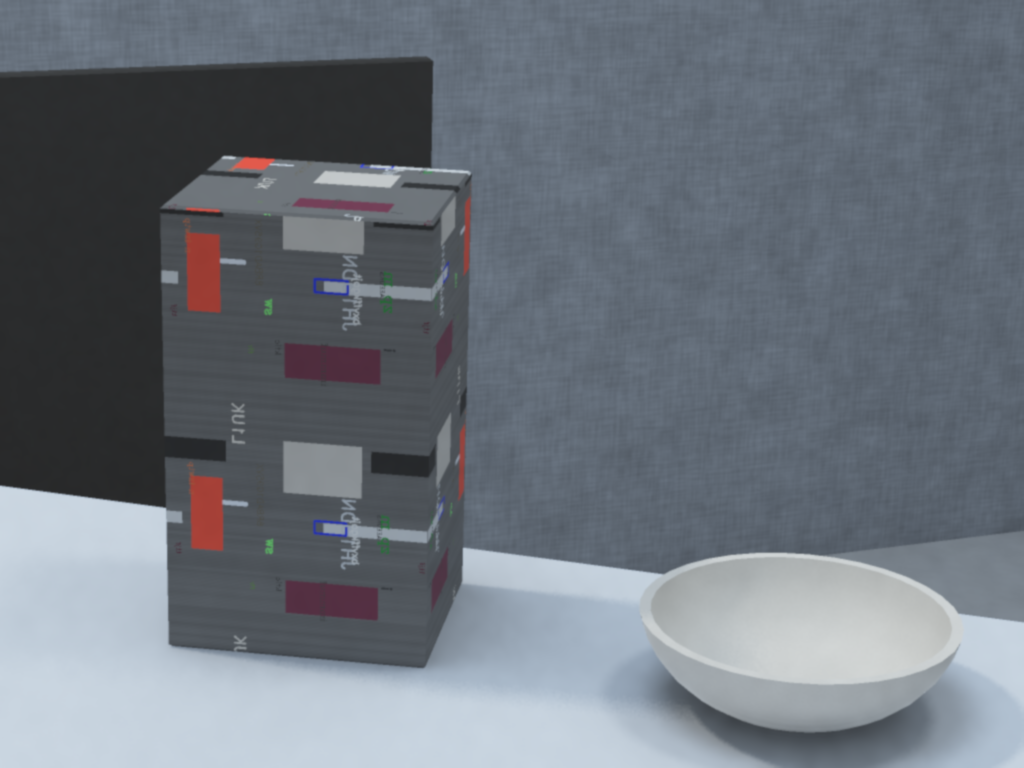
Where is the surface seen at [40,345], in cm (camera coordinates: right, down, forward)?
(-20.3, -1.7, 100.2)

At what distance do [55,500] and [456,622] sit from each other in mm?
156

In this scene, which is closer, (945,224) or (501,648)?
(501,648)

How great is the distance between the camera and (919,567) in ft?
11.80

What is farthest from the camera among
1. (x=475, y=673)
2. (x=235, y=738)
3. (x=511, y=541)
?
(x=511, y=541)

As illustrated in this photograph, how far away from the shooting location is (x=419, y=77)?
1025 millimetres

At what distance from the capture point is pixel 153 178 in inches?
39.25

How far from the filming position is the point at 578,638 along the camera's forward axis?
2.129 feet

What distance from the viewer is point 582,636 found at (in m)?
0.65

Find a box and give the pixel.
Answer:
(315, 407)

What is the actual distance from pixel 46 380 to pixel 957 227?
2.69 meters

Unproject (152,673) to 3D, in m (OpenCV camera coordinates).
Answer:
(-0.096, 0.077, 0.620)

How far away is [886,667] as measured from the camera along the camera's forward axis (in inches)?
24.49

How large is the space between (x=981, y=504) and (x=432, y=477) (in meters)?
3.19

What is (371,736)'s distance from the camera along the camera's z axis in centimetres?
58.8

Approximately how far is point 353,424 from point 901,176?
2952 mm

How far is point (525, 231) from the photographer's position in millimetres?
3285

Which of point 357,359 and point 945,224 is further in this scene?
point 945,224
